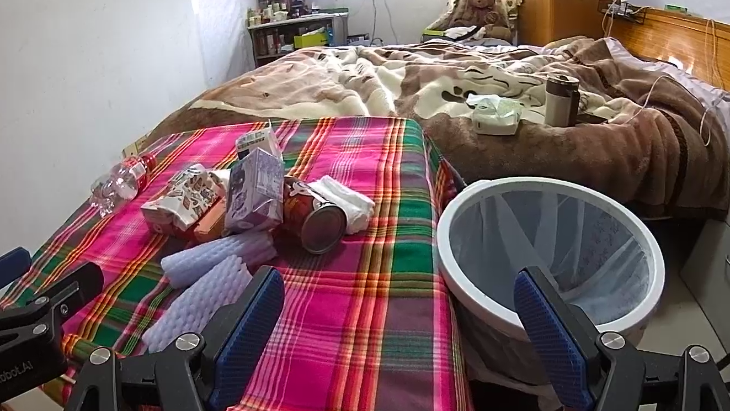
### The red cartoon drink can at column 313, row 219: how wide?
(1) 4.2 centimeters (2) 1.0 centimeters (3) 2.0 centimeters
1

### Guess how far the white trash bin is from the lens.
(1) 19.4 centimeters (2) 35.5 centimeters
2

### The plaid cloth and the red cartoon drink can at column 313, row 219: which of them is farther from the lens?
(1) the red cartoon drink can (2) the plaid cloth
1

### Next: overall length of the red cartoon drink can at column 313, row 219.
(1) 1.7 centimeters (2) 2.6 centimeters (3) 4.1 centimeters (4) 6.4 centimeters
4

